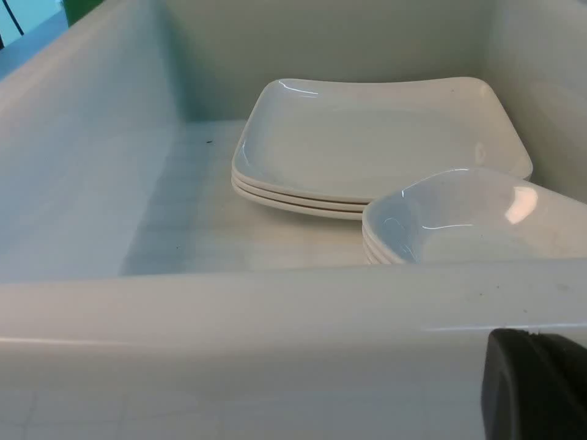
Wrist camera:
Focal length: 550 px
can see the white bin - Yep
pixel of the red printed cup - Not in the image
